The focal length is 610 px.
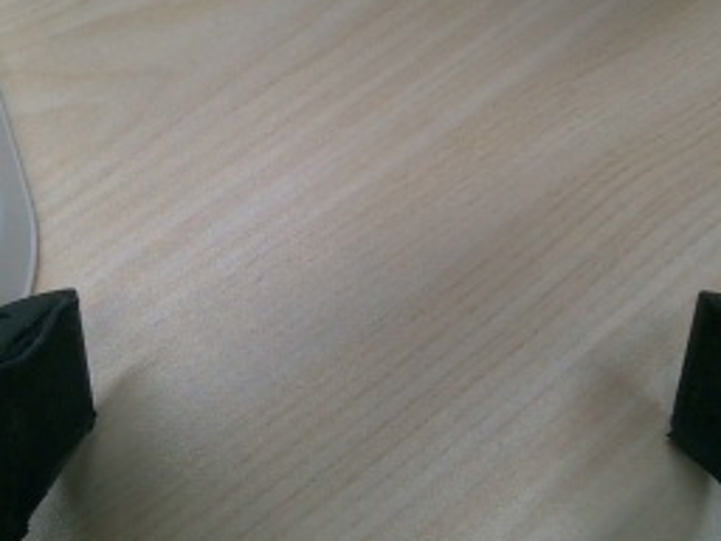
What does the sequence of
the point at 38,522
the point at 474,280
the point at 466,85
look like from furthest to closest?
the point at 466,85
the point at 474,280
the point at 38,522

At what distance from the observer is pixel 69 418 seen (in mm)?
80

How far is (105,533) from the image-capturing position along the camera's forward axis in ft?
0.299

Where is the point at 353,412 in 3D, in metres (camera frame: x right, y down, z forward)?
(-0.001, 0.024, 0.101)

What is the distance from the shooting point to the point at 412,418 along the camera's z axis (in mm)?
101

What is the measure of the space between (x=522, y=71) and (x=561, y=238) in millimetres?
41

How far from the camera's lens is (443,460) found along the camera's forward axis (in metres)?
0.098

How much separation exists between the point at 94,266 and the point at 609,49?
11.9 cm

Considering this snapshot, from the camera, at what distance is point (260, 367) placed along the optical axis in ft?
0.341

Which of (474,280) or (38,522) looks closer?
(38,522)

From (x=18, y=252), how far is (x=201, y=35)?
0.208ft

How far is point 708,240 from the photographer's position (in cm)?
11.8

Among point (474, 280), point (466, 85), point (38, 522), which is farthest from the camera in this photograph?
point (466, 85)

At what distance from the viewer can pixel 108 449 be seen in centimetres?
9.7

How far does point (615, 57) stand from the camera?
138 millimetres

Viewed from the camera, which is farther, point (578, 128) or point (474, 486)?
point (578, 128)

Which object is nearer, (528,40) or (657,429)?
(657,429)

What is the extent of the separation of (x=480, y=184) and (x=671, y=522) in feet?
0.218

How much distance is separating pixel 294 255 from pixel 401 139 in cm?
3.4

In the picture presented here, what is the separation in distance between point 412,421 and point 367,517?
0.017m

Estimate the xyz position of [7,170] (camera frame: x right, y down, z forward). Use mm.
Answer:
(-69, -19, 115)

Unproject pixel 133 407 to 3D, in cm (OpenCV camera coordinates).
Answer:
(-3.8, 2.3, 10.0)

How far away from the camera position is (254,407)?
0.101m
